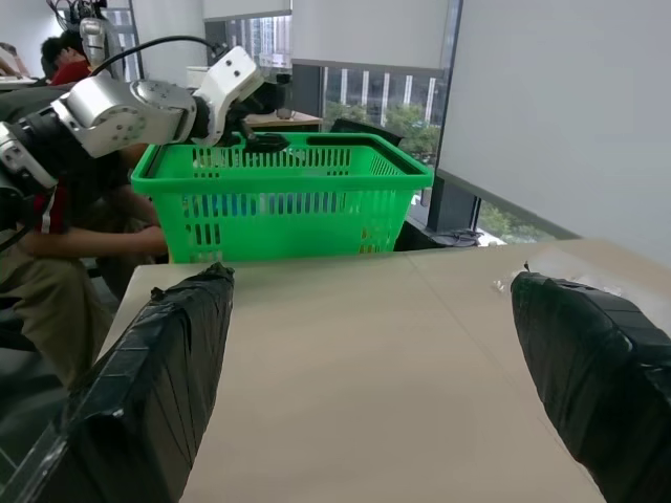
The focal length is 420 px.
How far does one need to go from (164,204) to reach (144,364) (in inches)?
18.57

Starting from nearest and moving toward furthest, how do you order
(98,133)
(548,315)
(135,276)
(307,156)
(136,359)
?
(136,359) → (548,315) → (98,133) → (135,276) → (307,156)

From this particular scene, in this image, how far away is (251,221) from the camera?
0.55m

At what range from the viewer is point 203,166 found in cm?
73.8

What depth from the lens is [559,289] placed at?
0.08 metres

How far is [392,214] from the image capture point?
609mm

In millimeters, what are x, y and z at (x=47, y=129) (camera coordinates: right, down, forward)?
(-230, -99, 333)

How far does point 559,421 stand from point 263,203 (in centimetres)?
48.3

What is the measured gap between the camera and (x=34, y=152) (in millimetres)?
332

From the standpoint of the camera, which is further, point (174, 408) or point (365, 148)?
point (365, 148)

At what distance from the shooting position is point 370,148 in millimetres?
786

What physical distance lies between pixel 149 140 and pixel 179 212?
0.13m

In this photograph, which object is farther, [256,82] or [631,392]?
[256,82]

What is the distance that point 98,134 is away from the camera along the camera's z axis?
1.139 ft

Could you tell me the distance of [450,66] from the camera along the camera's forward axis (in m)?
1.07

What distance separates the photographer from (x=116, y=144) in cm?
36.7

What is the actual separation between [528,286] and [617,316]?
24mm

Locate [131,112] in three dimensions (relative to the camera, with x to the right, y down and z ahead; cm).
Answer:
(-17.1, -11.9, 35.4)

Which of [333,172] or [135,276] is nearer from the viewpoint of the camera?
[135,276]

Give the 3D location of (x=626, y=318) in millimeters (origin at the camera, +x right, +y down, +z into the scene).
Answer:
(50, 11, 69)

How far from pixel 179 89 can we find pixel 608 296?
42.7cm

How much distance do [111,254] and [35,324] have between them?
9.41 inches

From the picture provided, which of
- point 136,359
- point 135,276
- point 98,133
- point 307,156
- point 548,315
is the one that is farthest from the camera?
point 307,156
